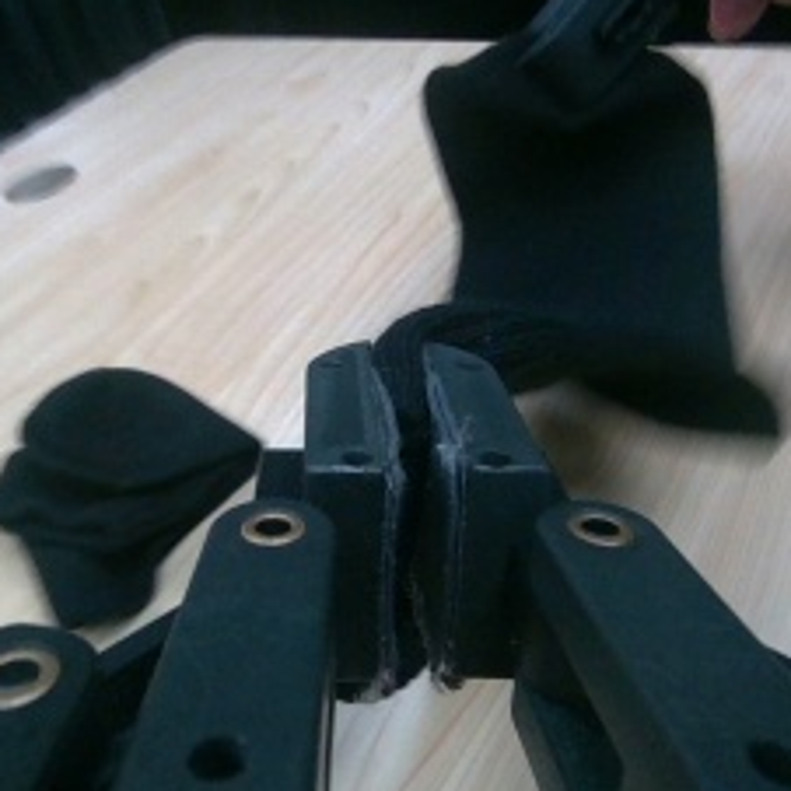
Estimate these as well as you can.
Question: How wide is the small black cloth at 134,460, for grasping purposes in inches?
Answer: 2.5 inches

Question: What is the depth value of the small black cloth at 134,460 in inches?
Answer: 9.5 inches

